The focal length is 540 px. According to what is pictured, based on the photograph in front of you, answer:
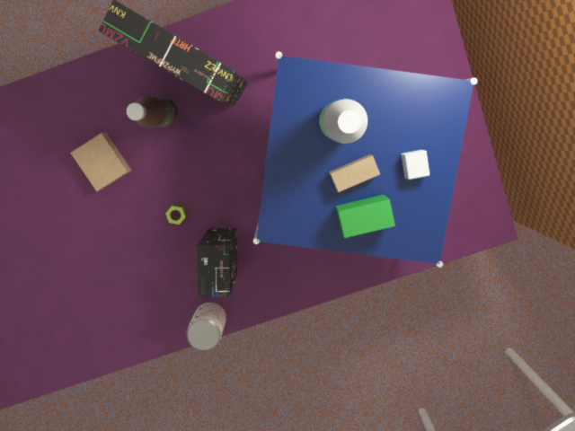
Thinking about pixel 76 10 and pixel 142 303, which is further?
pixel 76 10

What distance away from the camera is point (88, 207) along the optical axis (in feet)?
4.00

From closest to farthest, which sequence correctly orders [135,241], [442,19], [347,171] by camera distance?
[347,171] < [442,19] < [135,241]

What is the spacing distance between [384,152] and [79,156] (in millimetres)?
664

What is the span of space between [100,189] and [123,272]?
197mm

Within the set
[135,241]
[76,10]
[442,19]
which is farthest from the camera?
[76,10]

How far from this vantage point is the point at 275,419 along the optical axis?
6.510 feet

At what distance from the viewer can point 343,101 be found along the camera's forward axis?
770 millimetres

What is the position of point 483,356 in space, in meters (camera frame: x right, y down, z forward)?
(0.701, 0.505, 1.940)

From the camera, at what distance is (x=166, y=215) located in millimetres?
1202

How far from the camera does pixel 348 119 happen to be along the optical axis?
0.73 meters

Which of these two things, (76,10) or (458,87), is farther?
(76,10)

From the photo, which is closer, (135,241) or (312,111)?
(312,111)

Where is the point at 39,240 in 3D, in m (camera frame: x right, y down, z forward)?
(-0.562, 0.056, 1.233)

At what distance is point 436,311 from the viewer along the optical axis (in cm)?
190.9

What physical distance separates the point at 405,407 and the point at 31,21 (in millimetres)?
1831

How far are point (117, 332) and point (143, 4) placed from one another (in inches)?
41.32

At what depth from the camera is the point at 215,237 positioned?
1.13m

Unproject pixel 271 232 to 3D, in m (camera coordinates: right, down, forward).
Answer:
(-0.027, 0.028, 0.924)

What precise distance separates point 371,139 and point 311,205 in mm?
147

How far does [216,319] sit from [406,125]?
585 millimetres

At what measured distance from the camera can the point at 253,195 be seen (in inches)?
47.82

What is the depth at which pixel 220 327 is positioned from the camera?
1172mm
